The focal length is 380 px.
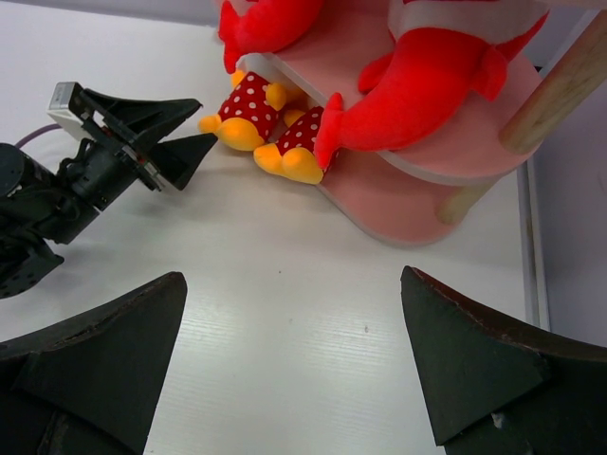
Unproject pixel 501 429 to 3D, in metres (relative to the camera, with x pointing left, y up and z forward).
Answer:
(-0.039, -0.040, 0.074)

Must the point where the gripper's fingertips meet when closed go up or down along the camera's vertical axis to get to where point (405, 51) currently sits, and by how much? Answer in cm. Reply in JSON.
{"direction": "up", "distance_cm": 15.1}

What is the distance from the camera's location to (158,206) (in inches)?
19.81

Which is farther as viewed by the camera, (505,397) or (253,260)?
(253,260)

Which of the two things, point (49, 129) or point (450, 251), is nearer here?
point (450, 251)

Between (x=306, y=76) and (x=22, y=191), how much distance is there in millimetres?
269

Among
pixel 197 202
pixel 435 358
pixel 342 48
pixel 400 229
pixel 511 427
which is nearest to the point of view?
pixel 511 427

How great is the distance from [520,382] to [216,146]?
0.52 meters

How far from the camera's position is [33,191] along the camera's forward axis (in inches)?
12.88

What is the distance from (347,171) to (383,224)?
0.09 metres

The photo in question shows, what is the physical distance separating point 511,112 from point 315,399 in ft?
1.15

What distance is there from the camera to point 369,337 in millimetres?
444

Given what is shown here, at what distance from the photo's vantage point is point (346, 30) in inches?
13.97

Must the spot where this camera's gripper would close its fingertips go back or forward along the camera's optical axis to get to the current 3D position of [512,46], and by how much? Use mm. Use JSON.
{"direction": "forward", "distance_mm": 116}

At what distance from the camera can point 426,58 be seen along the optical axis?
264mm

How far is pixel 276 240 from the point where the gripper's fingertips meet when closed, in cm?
34.0

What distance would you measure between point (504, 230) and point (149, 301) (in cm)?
49.3

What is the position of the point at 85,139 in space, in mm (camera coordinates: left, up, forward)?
(228, 94, 386)

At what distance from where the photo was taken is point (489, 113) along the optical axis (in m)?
0.32

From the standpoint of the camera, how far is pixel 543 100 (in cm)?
25.9

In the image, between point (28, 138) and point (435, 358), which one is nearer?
point (435, 358)

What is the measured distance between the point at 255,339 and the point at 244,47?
1.025 feet

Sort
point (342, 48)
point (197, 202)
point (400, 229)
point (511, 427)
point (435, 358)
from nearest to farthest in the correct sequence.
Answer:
point (511, 427), point (435, 358), point (342, 48), point (400, 229), point (197, 202)

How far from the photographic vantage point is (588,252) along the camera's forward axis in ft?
1.44

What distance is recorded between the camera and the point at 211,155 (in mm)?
532

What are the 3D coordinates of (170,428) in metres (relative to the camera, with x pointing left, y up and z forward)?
(0.148, -0.217, 0.406)

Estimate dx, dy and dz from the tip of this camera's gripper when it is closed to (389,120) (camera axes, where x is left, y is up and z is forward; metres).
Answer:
(-0.068, 0.102, 0.132)
